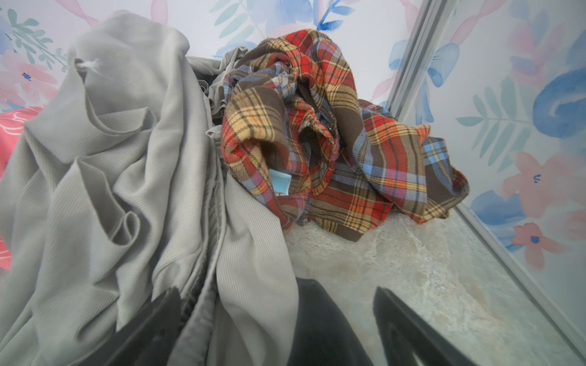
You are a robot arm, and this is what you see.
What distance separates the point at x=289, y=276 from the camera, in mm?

125

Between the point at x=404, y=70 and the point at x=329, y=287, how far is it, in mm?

427

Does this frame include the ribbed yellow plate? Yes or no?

no

